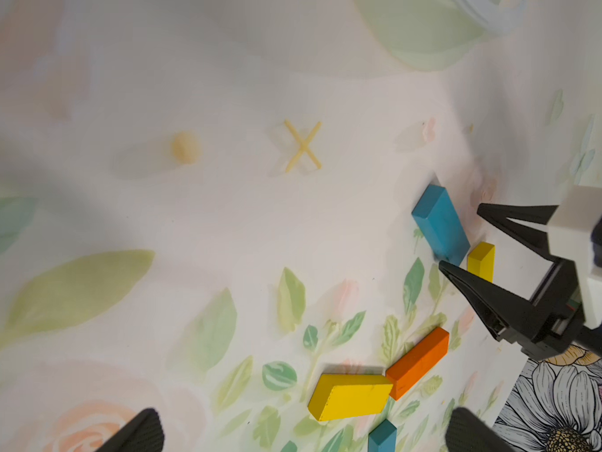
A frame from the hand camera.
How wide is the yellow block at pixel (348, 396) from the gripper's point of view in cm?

3.5 centimeters

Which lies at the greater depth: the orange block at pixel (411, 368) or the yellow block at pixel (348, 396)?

the orange block

